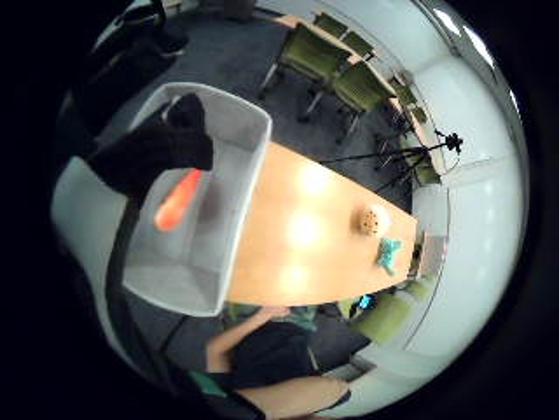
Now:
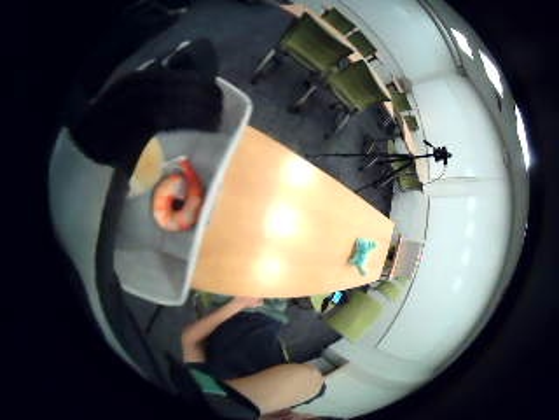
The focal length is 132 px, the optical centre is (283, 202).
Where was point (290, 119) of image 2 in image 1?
[301, 130]
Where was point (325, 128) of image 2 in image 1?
[336, 133]
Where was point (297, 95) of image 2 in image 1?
[305, 105]
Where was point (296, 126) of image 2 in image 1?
[307, 136]
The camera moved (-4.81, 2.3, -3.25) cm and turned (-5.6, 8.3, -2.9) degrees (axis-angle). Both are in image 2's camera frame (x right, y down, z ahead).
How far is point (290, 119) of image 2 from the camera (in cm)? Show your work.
Same point in image 1: (301, 130)
Lens distortion: too large to triangulate
Depth ~ 131.6 cm
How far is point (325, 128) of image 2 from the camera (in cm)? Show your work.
Same point in image 1: (336, 133)
Lens distortion: too large to triangulate
Depth ~ 155.8 cm
